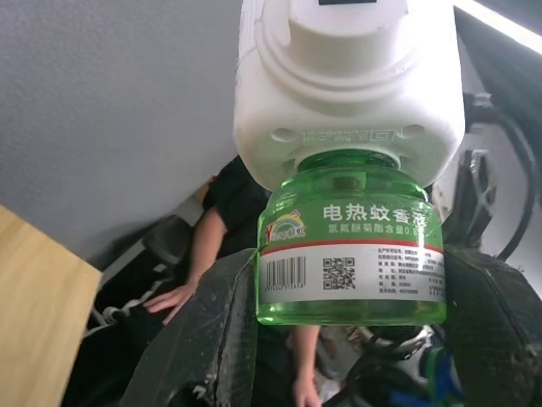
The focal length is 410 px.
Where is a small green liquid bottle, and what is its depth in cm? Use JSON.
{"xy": [351, 237], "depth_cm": 8.1}
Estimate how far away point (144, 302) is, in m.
0.86
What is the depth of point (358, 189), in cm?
8.5
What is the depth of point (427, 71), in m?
0.08
